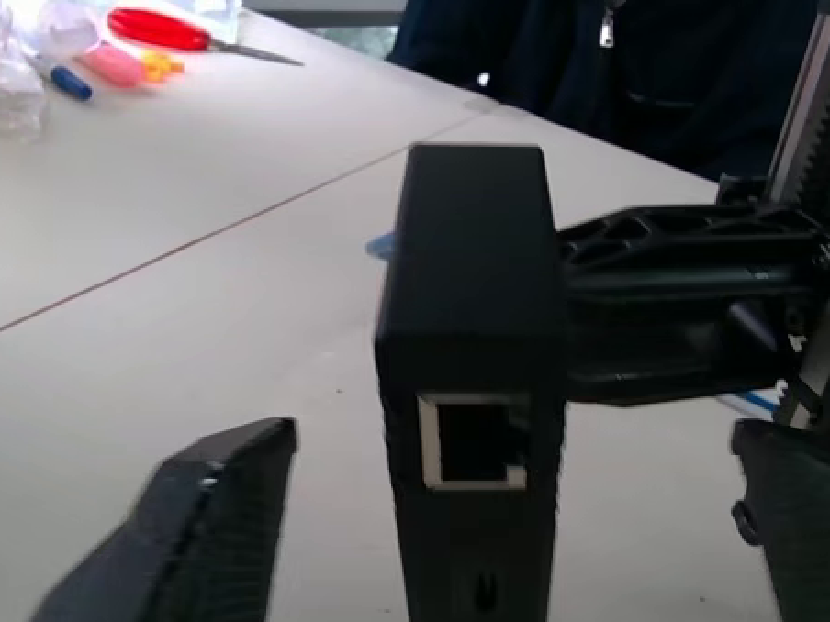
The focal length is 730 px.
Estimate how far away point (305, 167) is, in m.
0.47
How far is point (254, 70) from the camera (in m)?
0.62
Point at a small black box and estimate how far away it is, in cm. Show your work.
Position in the image: (472, 331)
Opposite edges: (382, 397), (564, 397)
Size in pixels = 564 - 382 = 182 px
True size ~ 2.2 cm
Distance = focal length * true size / size in pixels = 730 * 2.2 / 182 = 8.8 cm
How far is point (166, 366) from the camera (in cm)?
27.6
